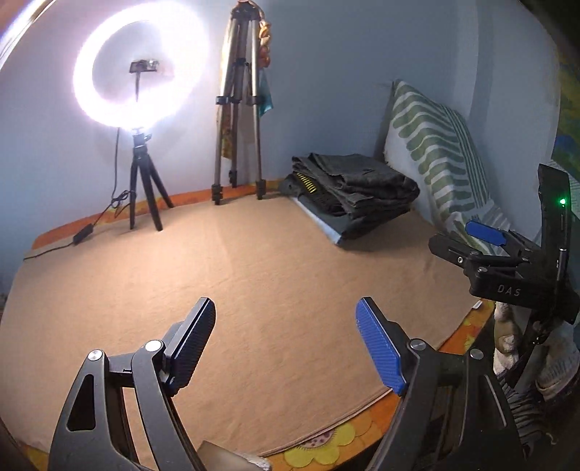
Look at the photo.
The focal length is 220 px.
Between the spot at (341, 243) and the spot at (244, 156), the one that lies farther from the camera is the spot at (244, 156).
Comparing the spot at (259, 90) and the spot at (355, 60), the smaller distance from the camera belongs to the spot at (259, 90).
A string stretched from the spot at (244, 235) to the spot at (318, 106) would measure 45.4 cm.
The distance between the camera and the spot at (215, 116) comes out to 48.3 cm.
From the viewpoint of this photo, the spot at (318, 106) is 58.0 cm away.
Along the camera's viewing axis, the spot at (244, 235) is 43.7 cm out.
